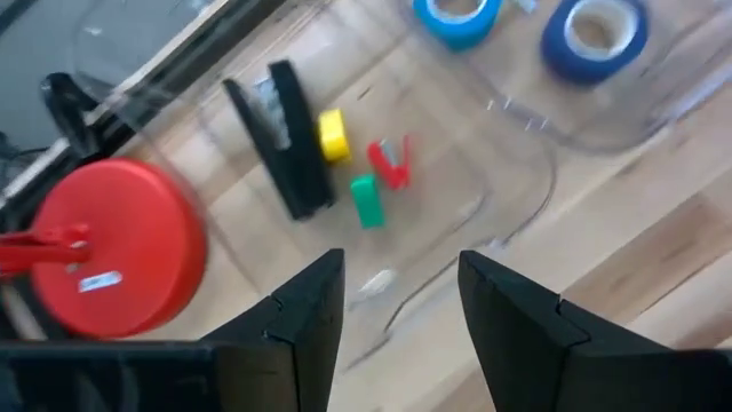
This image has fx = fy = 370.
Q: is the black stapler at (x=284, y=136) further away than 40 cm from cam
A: No.
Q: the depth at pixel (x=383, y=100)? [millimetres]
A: Approximately 298 mm.
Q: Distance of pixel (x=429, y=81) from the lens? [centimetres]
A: Approximately 29.4 cm.
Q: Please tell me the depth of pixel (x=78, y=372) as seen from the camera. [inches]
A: Approximately 1.4 in.
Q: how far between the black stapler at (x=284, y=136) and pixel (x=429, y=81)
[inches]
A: Approximately 4.8 in.
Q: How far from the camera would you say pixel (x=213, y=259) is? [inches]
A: Approximately 12.3 in.
